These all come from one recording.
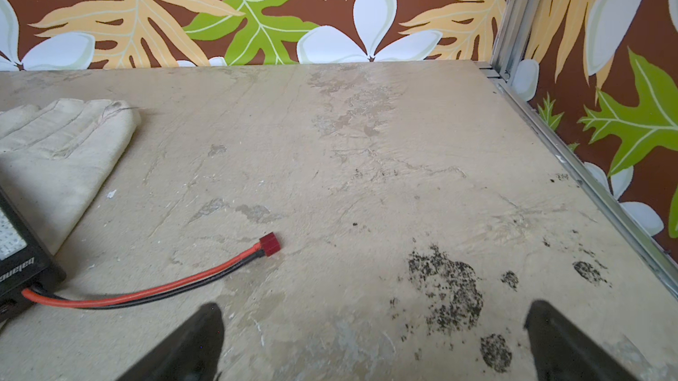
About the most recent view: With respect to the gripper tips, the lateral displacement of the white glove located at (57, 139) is 28.2 cm to the left.
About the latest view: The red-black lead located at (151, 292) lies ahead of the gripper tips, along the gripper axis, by 7.0 cm.
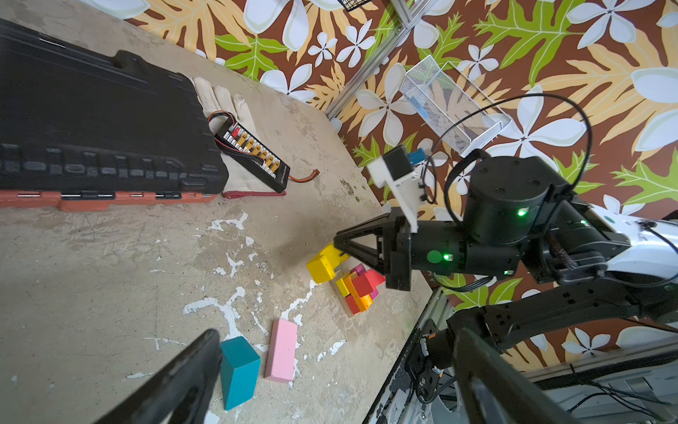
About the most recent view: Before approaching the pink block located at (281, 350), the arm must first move 6.4 cm to the left and 18.0 cm down.
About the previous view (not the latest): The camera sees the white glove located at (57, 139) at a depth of 27.6 cm.
